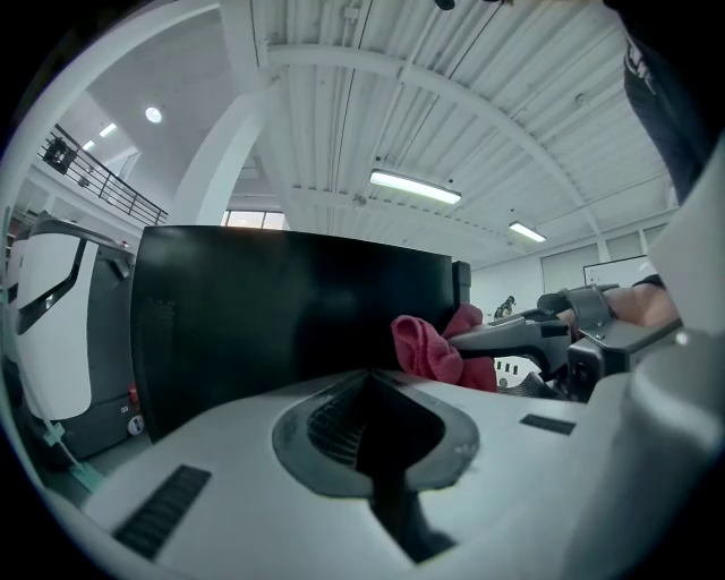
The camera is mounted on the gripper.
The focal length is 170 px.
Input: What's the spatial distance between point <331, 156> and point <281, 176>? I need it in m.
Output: ~0.685 m
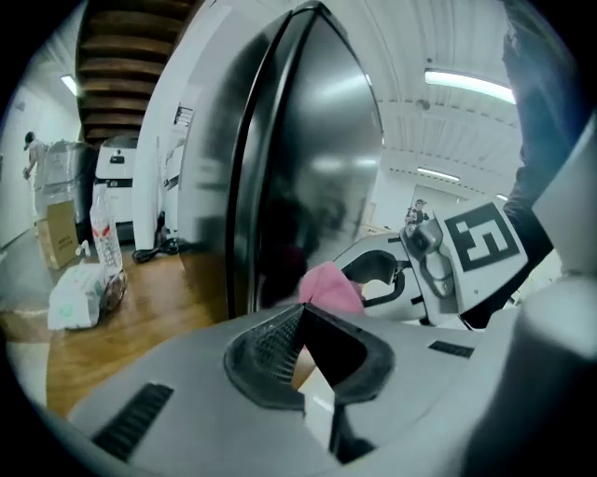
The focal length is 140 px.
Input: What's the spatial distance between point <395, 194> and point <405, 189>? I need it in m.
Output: ~0.435 m
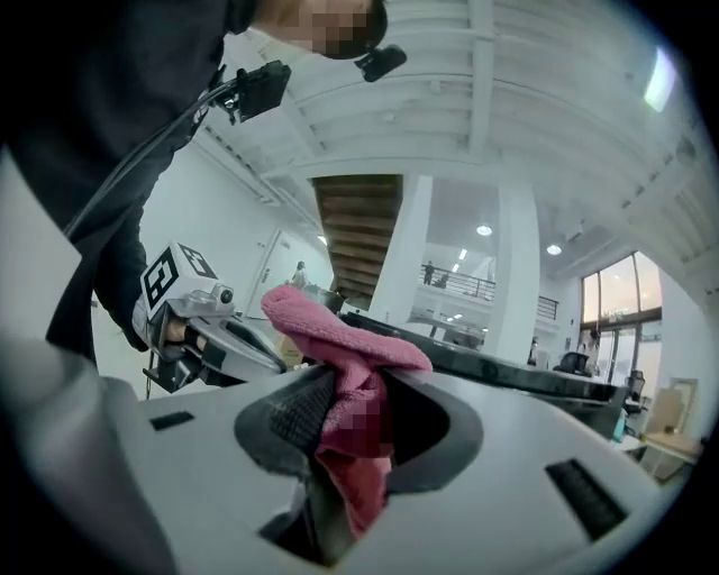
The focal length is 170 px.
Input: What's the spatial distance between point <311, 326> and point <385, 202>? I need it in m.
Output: ~2.360 m
